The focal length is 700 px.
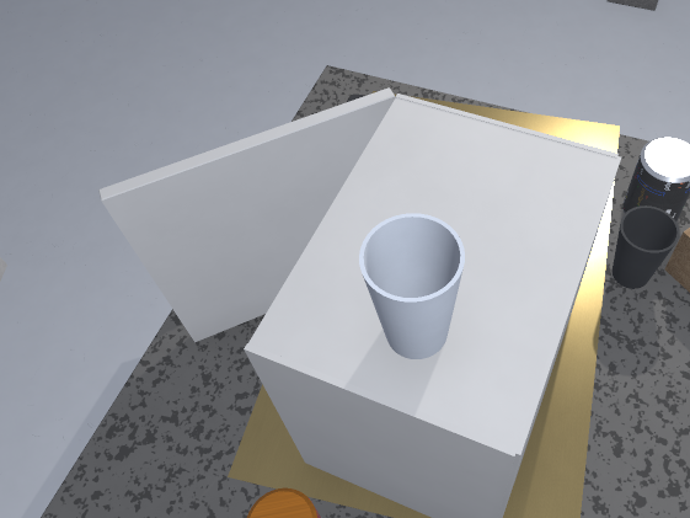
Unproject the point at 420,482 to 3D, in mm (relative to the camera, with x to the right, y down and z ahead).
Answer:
(69, 207, 643)

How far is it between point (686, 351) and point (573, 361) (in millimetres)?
136

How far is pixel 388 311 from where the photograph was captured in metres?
0.457

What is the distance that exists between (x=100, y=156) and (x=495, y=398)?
178.3cm

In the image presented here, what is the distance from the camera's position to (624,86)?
1.977m

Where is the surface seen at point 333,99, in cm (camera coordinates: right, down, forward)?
(-1.7, -25.1, 109.7)

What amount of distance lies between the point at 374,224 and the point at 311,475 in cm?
33.0

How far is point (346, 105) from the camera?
67.9cm

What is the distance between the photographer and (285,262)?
827mm

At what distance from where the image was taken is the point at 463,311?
542 millimetres

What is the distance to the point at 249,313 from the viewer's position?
0.880m

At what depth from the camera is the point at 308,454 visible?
2.455 ft

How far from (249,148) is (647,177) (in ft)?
1.604

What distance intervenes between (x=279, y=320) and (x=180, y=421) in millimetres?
341

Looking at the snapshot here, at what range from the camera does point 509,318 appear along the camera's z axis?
1.752 feet

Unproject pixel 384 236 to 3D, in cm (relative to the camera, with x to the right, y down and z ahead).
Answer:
(2.7, -1.5, 47.4)

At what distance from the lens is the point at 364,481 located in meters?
0.737
